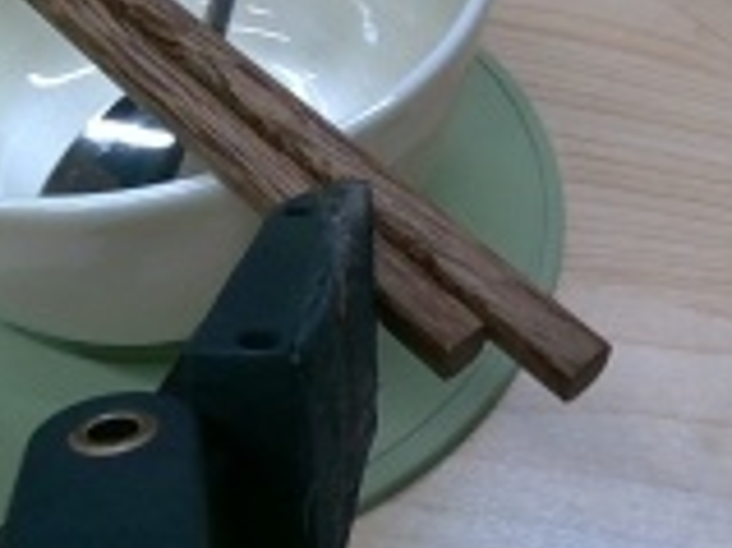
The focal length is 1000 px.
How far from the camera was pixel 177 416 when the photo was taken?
0.235 ft

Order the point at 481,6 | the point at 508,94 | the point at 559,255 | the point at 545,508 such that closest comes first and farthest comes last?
1. the point at 481,6
2. the point at 545,508
3. the point at 559,255
4. the point at 508,94

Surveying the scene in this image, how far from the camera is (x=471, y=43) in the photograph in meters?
0.146

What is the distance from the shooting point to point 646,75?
0.777ft

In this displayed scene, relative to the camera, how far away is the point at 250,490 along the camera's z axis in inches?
2.97

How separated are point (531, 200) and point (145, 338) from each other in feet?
0.282

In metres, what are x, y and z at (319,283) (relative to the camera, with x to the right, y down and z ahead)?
(-0.003, 0.001, 0.081)

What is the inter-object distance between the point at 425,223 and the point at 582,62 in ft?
0.509

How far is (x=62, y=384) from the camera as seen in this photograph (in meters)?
0.187

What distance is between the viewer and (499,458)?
0.179m

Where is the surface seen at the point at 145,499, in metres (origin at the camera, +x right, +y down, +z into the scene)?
(-0.013, 0.014, 0.064)

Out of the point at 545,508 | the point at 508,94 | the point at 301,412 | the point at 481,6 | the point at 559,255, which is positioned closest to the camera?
the point at 301,412

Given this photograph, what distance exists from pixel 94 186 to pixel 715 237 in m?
0.124

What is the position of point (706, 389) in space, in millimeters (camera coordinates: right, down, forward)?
(65, 22, 185)

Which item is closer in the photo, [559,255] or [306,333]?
[306,333]

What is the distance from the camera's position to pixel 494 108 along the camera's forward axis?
0.741 ft

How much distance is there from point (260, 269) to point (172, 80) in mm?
45

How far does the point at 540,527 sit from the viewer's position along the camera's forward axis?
170 millimetres

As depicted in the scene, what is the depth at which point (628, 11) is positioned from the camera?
25.2cm

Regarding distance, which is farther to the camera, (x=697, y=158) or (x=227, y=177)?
(x=697, y=158)

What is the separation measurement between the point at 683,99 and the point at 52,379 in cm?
15.1

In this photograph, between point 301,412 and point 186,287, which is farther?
point 186,287

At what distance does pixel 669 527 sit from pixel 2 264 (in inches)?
4.46
